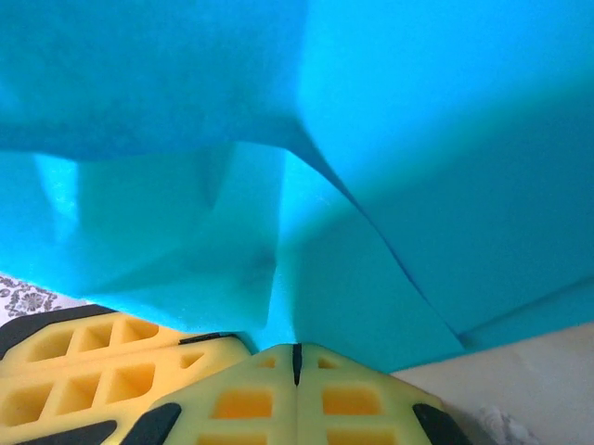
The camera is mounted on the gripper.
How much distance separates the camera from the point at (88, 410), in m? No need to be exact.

Roughly 0.08 meters.

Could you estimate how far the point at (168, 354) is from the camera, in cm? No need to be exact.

It's 10 centimeters away.

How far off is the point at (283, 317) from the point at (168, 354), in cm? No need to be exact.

roughly 3 centimeters

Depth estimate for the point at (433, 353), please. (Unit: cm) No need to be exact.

Roughly 6 centimeters.

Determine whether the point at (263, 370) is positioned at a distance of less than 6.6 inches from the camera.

yes

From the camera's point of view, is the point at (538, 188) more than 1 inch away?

yes

